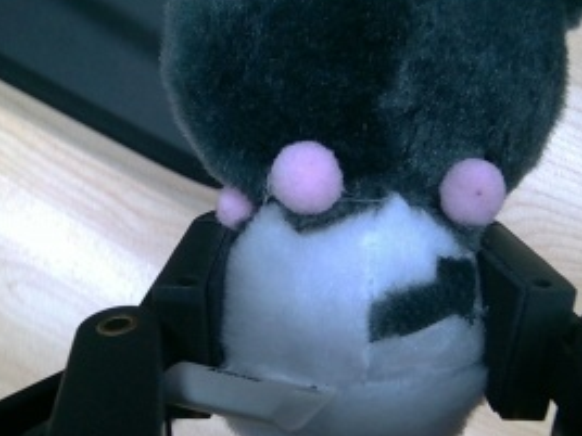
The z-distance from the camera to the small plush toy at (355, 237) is 7.6 centimeters.
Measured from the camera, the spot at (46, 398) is 6.7 centimeters away.
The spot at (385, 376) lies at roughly 7.4 centimeters from the camera.
